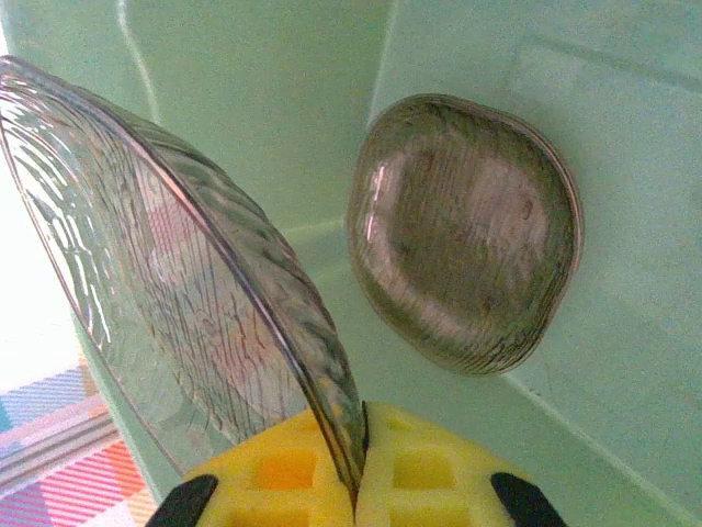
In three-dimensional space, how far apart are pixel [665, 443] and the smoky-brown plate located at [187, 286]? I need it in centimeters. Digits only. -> 23.0
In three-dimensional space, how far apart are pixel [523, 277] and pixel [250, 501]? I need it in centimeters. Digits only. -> 19.4
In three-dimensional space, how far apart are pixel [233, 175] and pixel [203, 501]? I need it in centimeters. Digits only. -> 21.6
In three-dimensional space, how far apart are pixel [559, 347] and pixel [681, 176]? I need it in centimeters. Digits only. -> 10.2
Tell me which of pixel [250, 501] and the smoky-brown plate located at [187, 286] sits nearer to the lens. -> pixel [250, 501]
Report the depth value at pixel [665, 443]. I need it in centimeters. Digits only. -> 20.5
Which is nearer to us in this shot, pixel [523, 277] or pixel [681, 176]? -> pixel [681, 176]
